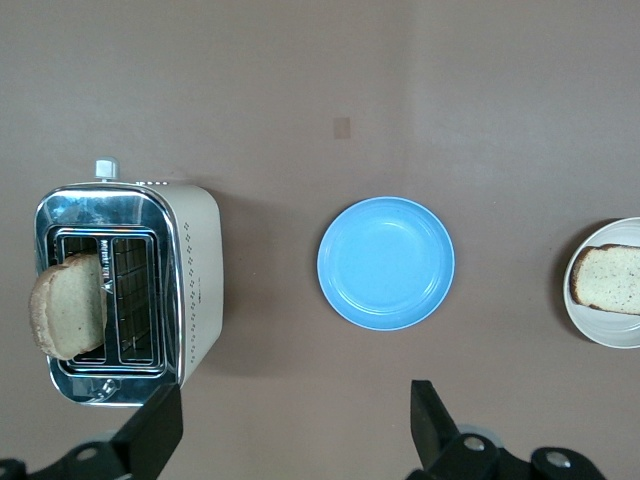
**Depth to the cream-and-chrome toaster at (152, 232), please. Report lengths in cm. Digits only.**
39.6

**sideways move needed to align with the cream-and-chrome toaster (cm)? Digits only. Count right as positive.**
-16.5

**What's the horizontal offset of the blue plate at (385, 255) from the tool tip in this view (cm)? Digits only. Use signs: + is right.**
10.2

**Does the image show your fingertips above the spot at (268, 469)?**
yes

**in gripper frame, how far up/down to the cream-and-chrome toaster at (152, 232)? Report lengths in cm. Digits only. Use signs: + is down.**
-5.4

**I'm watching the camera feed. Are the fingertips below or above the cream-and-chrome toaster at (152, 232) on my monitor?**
below

